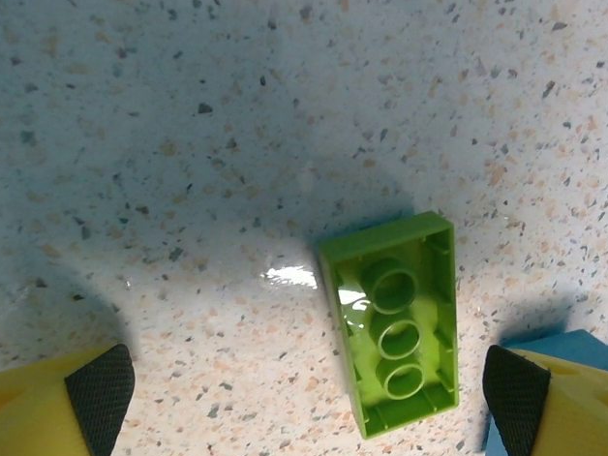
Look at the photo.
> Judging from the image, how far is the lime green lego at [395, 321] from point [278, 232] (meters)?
Straight line: 0.039 meters.
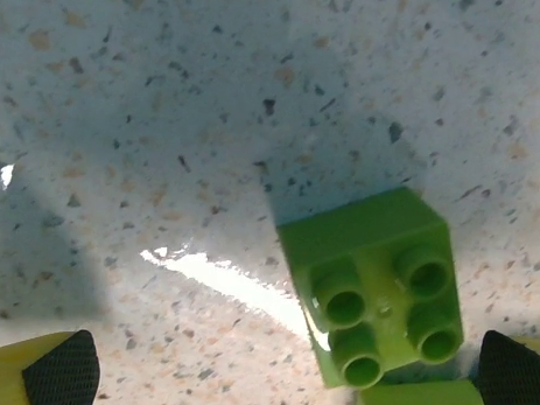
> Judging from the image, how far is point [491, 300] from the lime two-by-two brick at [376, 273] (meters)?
Straight line: 0.049 meters.
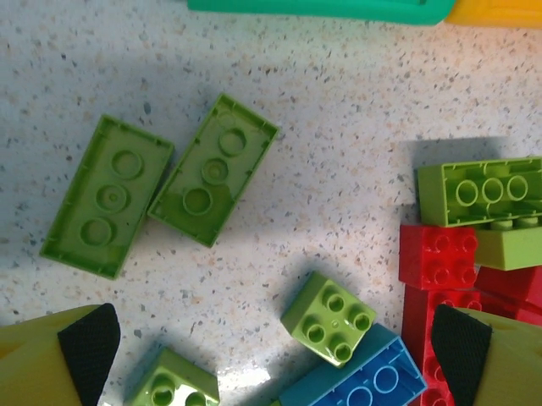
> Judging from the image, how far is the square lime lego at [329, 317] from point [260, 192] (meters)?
Straight line: 0.068 meters.
